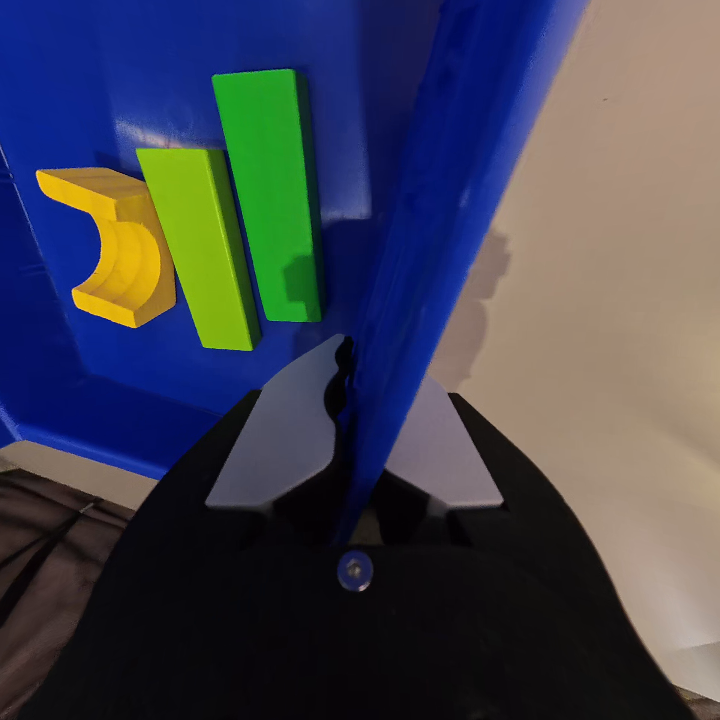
The point at column 648, row 452 lies at roughly 17.3 cm from the camera.
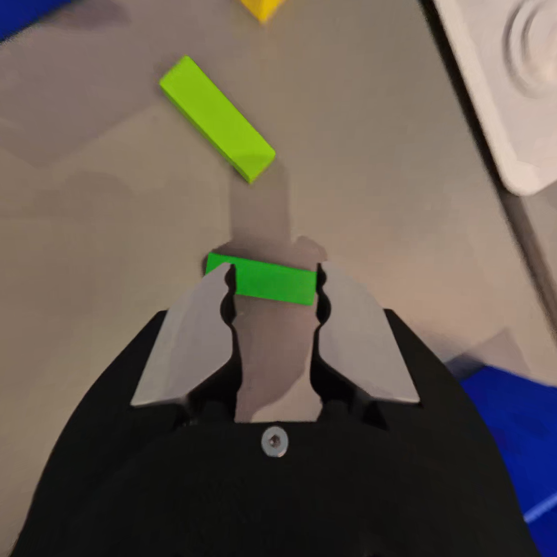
The point at column 55, row 344 lies at roughly 18.8 cm from the camera.
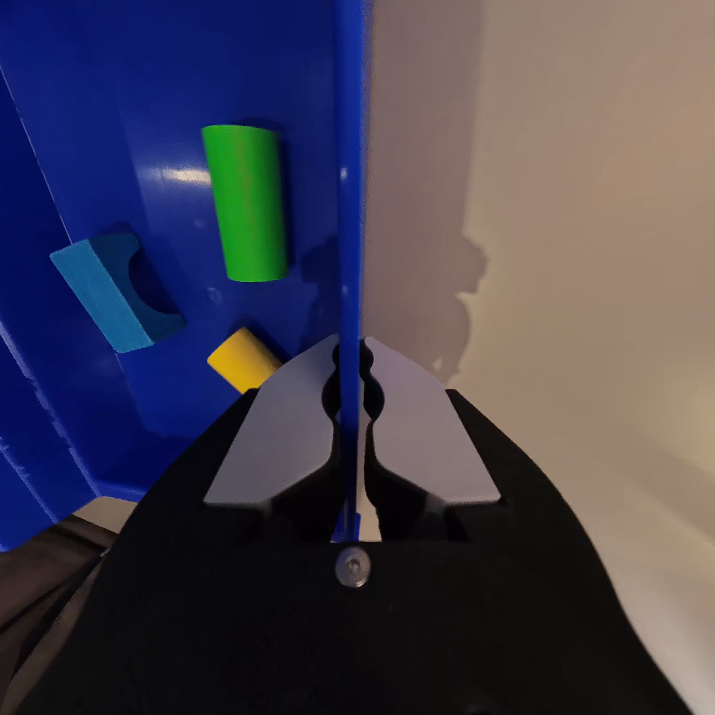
The point at column 207, row 660 lies at roughly 4.1 cm from the camera.
